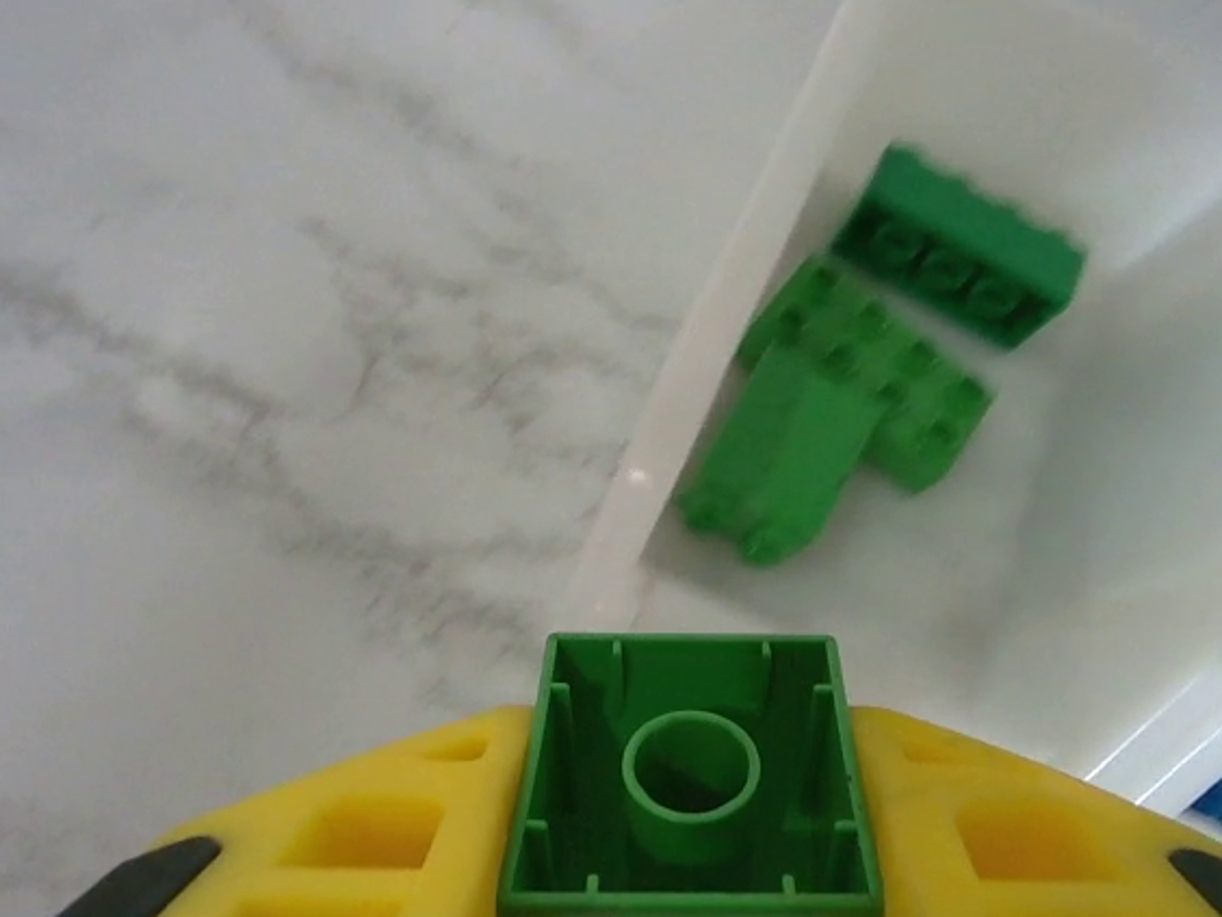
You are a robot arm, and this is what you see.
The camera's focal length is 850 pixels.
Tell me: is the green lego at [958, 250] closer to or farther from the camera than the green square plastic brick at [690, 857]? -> farther
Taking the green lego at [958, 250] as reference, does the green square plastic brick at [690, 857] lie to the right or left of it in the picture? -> left
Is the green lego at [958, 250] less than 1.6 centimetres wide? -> no
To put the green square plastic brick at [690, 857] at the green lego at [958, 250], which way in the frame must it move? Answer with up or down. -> up
